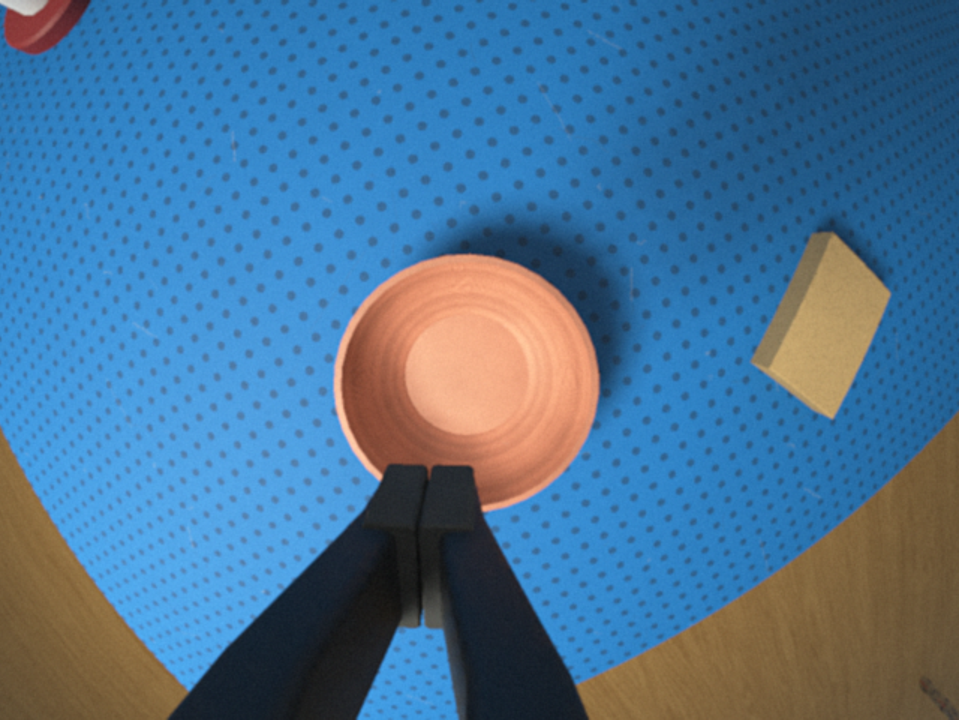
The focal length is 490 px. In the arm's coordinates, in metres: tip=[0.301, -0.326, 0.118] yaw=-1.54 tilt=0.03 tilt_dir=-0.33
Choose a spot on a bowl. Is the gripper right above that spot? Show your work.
Bowl: pixel (468, 375)
Where the gripper would land: (451, 389)
Offset right in the image ≈ 0.008 m
Offset up in the image ≈ 0.007 m
Image right, in the arm's axes = (cos(yaw), sin(yaw)) = (cos(-1.54), sin(-1.54)) = (0.031, -1.000)
Image up, in the arm's axes = (-sin(yaw), cos(yaw)) = (1.000, 0.031)
Move = offset right × image right + offset up × image up = 0.008 × (0.031, -1.000) + 0.007 × (1.000, 0.031) = (0.007, -0.008) m
New position = tip + move = (0.301, -0.326) + (0.007, -0.008) = (0.308, -0.334) m
Length of the move = √(0.007² + (-0.008)²) = 0.011 m
Lined up (within 0.02 m)? 0.011 < 0.02, so yes
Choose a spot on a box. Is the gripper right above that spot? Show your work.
Box: pixel (823, 324)
Where the gripper would land: (451, 389)
Offset right in the image ≈ 0.195 m
Offset up in the image ≈ 0.036 m
Image right, in the arm's axes = (cos(yaw), sin(yaw)) = (cos(-1.54), sin(-1.54)) = (0.031, -1.000)
Image up, in the arm's axes = (-sin(yaw), cos(yaw)) = (1.000, 0.031)
Move = offset right × image right + offset up × image up = 0.195 × (0.031, -1.000) + 0.036 × (1.000, 0.031) = (0.042, -0.194) m
New position = tip + move = (0.301, -0.326) + (0.042, -0.194) = (0.343, -0.520) m
Length of the move = √(0.042² + (-0.194)²) = 0.198 m
Lined up (within 0.02 m)? 0.198 ≥ 0.02, so no
